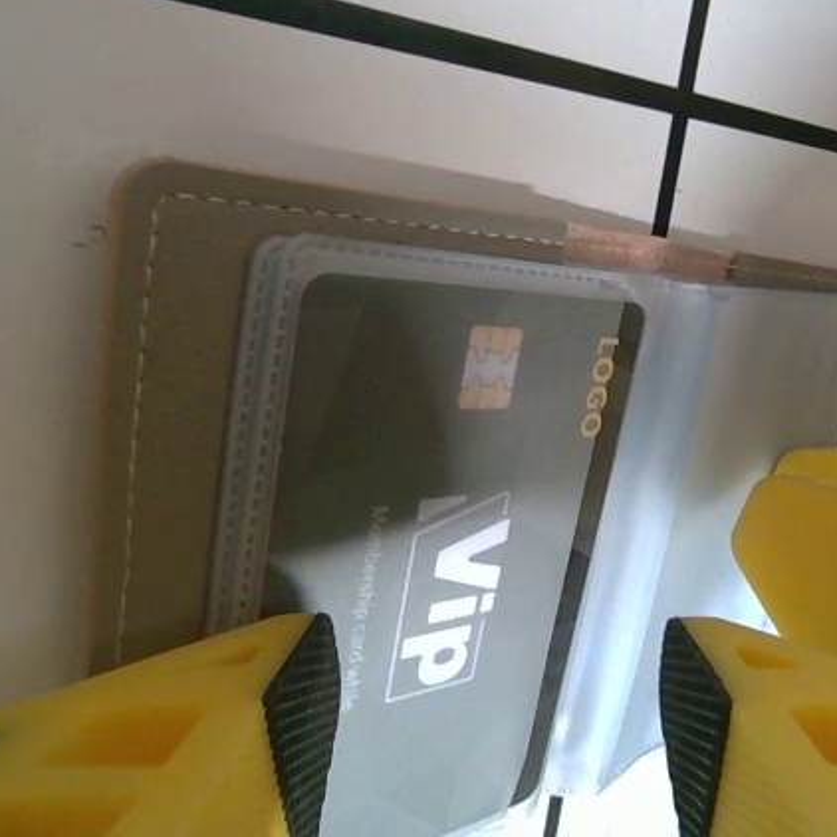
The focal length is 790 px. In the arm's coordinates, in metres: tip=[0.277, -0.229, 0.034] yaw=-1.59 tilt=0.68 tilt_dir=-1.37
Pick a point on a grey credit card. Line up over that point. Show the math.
Grey credit card: at (455, 411)
Going straight down, the gripper lands at: (423, 587)
Offset right in the picture: about 0.005 m
Offset up in the picture: about 0.025 m
Picture right, in the arm's axes = (cos(yaw), sin(yaw)) = (cos(-1.59), sin(-1.59)) = (-0.019, -1.000)
Picture up, in the arm's axes = (-sin(yaw), cos(yaw)) = (1.000, -0.019)
Move = offset right * picture right + offset up * picture up = 0.005 * (-0.019, -1.000) + 0.025 * (1.000, -0.019) = (0.025, -0.005) m
New position = tip + move = (0.277, -0.229) + (0.025, -0.005) = (0.302, -0.234) m
Distance to move = sqrt(0.025^2 + (-0.005)^2) = 0.025 m
Lined up to begin with (within 0.02 m)? 0.025 >= 0.02, so no
